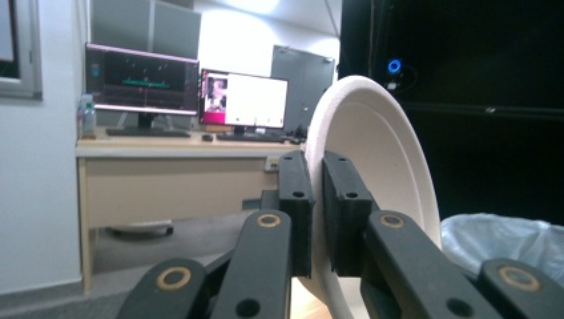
Which is the far one, the bowl located at x=379, y=165 or the point at x=248, y=31?

the point at x=248, y=31

Tell me the distance from the camera to the point at x=522, y=28. Roughly is fine.

4ft

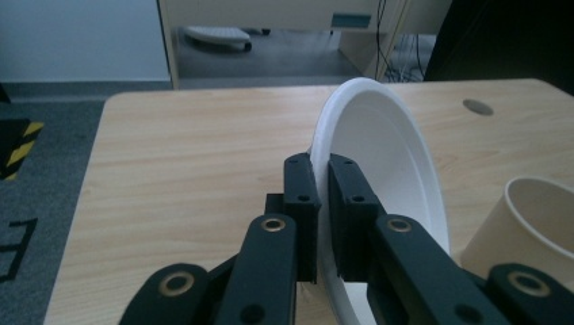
Which is the far one, the bowl located at x=379, y=155 or the point at x=259, y=85?

the point at x=259, y=85

Tell me the distance from the camera to the point at x=98, y=12. Roughly is fine.

4ft

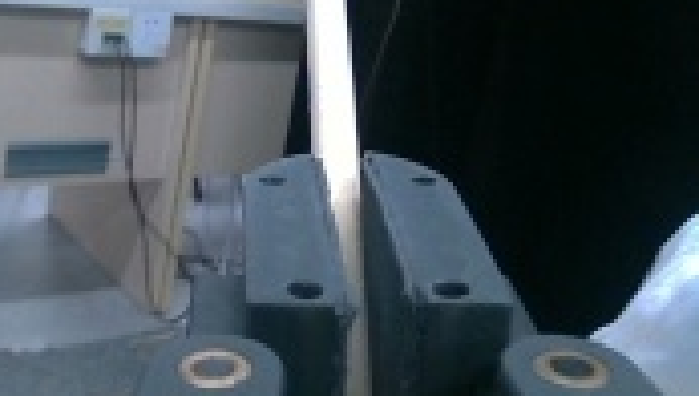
Which is the far one, the point at x=276, y=38 or the point at x=676, y=288?

the point at x=276, y=38

Tell me the distance from the camera to the point at x=426, y=54. Roughly is fine.

5ft

